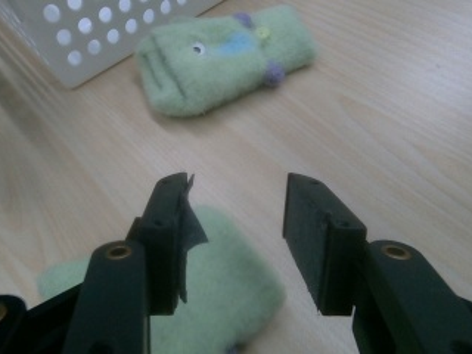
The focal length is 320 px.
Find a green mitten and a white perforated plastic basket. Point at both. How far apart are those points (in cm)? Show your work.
Green mitten: at (208, 58), depth ≈ 19.7 cm
White perforated plastic basket: at (83, 33), depth ≈ 20.1 cm
Gap in the image plane ≈ 8.1 cm
Depth gap = 20.1 - 19.7 = 0.4 cm
Total distance = √(gap in the image plane² + depth gap²) = √(8.1² + 0.4²) = 8.1 cm
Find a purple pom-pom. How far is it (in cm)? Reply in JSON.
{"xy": [273, 74], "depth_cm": 20.1}
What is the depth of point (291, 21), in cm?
21.7
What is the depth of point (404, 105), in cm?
19.5
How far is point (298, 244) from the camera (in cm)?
9.2
